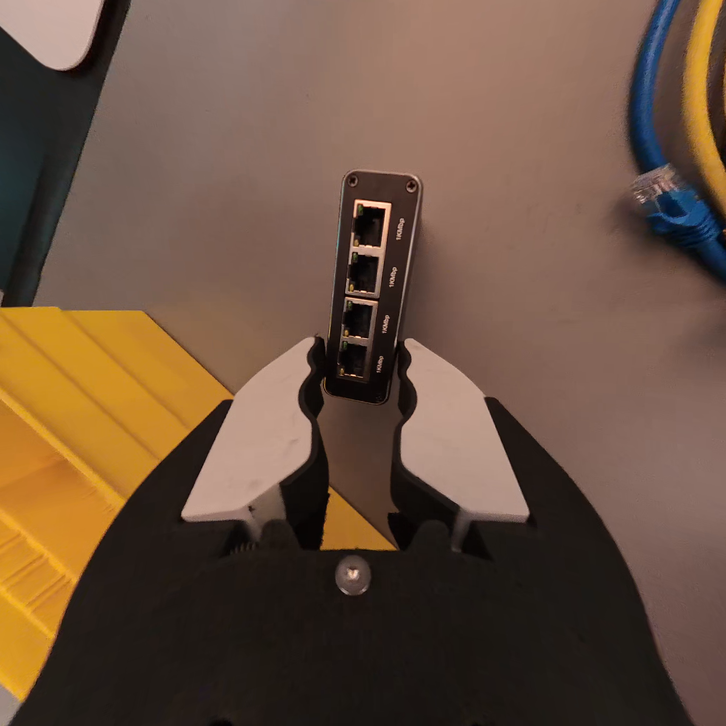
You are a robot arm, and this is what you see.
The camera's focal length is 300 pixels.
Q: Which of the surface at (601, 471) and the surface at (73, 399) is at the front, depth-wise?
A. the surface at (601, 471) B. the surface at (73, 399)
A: B
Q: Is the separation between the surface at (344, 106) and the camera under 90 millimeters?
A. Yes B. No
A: B
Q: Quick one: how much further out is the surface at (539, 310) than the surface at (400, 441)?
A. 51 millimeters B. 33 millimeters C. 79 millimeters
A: C
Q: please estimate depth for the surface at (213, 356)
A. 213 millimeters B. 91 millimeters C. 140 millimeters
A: A
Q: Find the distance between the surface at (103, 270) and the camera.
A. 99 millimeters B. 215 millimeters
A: B
